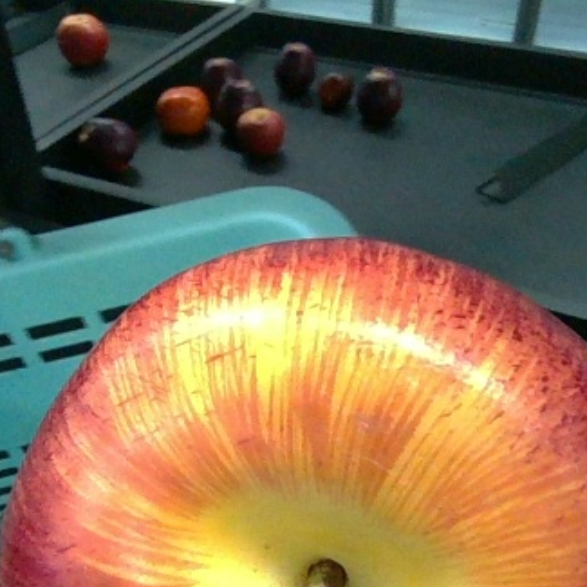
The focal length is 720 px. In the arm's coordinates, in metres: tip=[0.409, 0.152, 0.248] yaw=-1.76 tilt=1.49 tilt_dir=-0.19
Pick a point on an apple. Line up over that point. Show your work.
Apple: pixel (344, 524)
Going straight down, the gripper lands at: (334, 514)
Gap right in the picture ≈ -0.002 m
Gap up in the picture ≈ -0.024 m
Picture right, in the arm's axes = (cos(yaw), sin(yaw)) = (cos(-1.76), sin(-1.76)) = (-0.188, -0.982)
Picture up, in the arm's axes = (-sin(yaw), cos(yaw)) = (0.982, -0.188)
Move = gap right * picture right + gap up * picture up = -0.002 * (-0.188, -0.982) + (-0.024) * (0.982, -0.188) = (-0.023, 0.006) m
Target = tip + move = (0.409, 0.152) + (-0.023, 0.006) = (0.386, 0.158) m
Length of the move = sqrt((-0.023)^2 + 0.006^2) = 0.024 m
Lined up before moving (within 0.02 m)? 0.024 >= 0.02, so no
